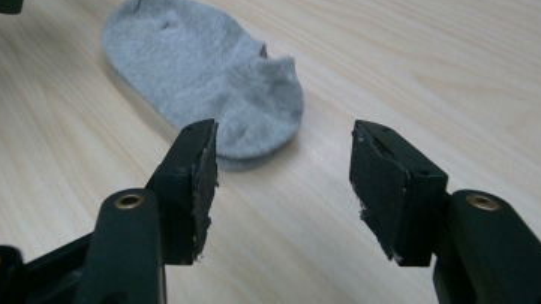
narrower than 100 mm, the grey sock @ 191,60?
yes
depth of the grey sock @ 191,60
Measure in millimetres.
216 mm
